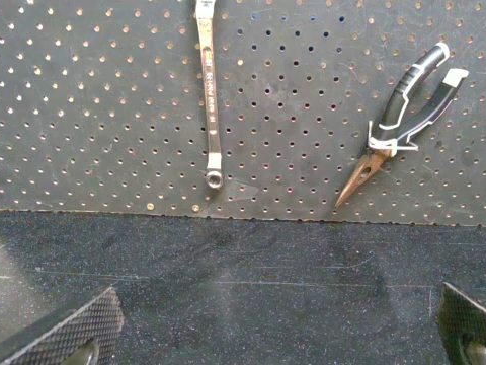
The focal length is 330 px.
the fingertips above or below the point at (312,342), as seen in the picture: Above.
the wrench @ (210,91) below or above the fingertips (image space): Above.
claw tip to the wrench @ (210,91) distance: 25.8cm.
